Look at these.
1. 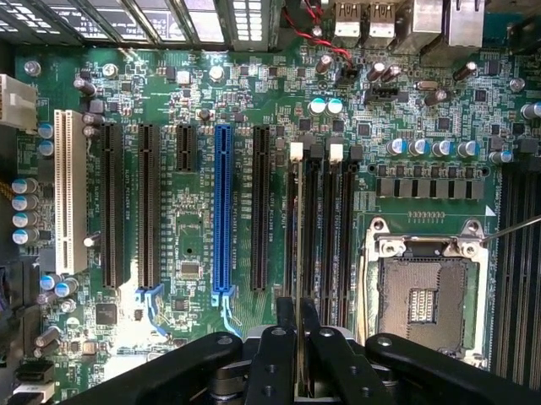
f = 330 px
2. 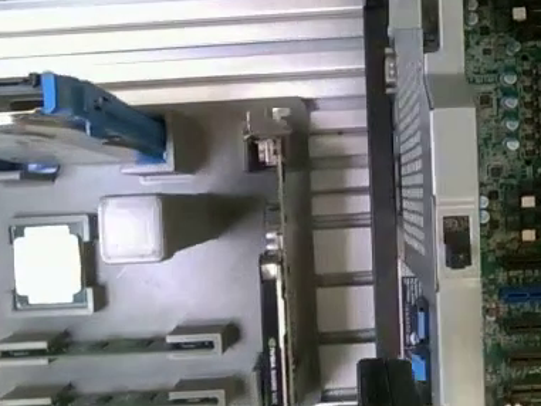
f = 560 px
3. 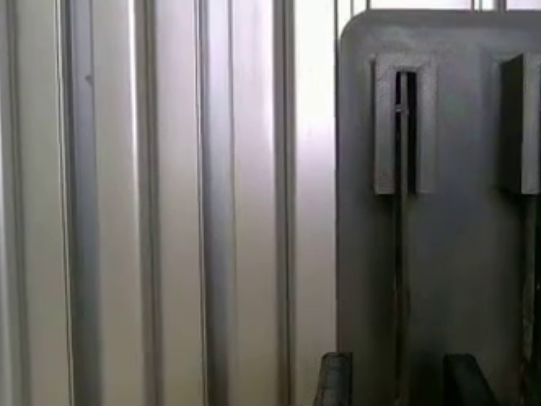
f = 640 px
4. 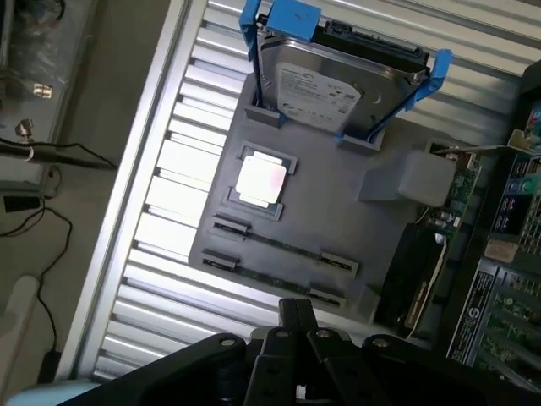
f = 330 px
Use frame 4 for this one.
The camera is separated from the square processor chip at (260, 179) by 32 centimetres.
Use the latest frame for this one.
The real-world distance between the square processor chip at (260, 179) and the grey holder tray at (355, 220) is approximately 10 centimetres.
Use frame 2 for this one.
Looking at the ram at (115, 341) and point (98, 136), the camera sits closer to point (98, 136).
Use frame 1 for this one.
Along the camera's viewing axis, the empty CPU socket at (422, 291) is 19 centimetres out.
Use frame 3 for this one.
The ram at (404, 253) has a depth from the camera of 18 centimetres.
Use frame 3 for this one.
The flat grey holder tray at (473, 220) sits 18 centimetres from the camera.
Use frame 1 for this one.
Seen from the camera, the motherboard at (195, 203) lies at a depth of 19 centimetres.
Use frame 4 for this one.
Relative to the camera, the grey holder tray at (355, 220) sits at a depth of 33 centimetres.
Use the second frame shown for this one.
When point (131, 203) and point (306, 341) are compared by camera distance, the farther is point (306, 341).
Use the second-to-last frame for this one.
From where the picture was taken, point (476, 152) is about 17 centimetres away.
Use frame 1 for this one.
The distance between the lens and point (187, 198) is 19 centimetres.
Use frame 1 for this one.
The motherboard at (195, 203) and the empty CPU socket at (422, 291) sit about 14 centimetres from each other.
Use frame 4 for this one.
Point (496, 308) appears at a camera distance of 30 centimetres.
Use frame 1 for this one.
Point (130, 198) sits 19 centimetres from the camera.
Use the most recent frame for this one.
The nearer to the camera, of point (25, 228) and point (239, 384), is point (239, 384).
